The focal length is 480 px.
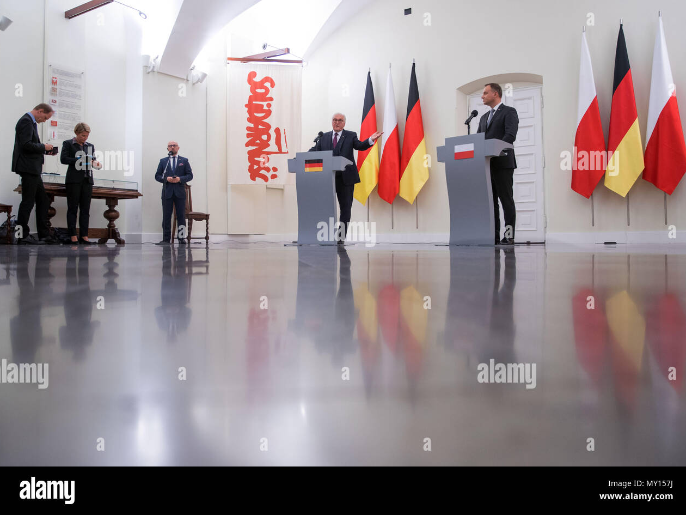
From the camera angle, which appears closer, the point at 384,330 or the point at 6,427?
the point at 6,427

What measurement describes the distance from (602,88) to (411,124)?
2.22 meters

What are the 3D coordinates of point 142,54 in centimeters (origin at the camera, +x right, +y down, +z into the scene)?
(-266, -270, 640)

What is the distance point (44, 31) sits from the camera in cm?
557

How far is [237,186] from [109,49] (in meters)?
2.36

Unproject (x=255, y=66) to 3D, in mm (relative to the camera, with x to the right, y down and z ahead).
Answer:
(-1239, -2711, 6821)

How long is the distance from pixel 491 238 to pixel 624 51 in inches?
123

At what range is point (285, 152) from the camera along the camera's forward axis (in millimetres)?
6873

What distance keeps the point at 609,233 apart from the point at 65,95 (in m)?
6.48

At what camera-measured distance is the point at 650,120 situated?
490cm

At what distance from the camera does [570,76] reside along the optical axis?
5.50m

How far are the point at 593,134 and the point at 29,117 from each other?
5653 millimetres

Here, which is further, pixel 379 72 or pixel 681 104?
pixel 379 72

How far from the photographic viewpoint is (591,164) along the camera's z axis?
5224 millimetres

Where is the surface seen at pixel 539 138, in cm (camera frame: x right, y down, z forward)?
(242, -147, 590)

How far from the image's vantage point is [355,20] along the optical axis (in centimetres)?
703

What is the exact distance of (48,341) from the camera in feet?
1.28

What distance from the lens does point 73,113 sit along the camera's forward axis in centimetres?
585

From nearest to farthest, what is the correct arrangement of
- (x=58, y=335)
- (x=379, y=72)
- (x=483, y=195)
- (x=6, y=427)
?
(x=6, y=427) < (x=58, y=335) < (x=483, y=195) < (x=379, y=72)

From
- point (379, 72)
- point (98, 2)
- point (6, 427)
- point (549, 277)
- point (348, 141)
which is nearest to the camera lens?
point (6, 427)

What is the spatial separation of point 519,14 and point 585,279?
5.87 m

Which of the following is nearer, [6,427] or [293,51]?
[6,427]

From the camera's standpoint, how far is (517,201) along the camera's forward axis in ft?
19.8
